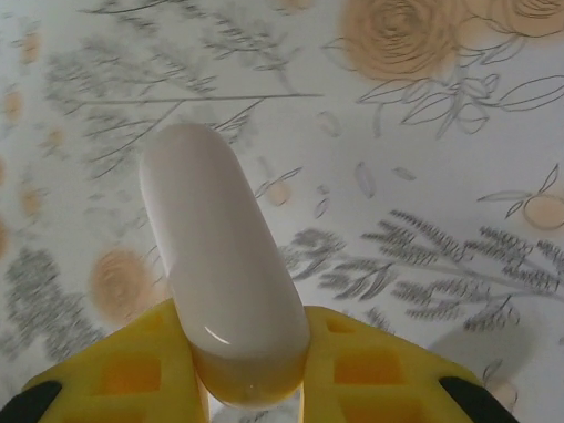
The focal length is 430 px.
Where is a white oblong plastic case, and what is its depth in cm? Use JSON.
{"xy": [221, 246], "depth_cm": 7.4}
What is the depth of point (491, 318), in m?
0.14
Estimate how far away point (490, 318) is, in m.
0.14
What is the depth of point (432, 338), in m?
0.15
